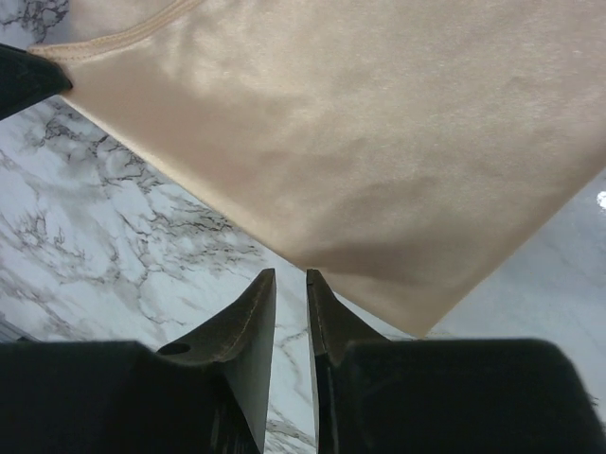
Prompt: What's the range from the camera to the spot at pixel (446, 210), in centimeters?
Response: 14.0

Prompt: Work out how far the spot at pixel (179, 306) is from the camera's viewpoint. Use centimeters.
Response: 28.1

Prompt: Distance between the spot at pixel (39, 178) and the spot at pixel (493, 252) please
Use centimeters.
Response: 34.6

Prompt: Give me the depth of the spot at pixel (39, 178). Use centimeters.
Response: 31.1

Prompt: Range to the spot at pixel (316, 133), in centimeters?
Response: 15.0

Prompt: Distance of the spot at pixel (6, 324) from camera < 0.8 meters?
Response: Yep.

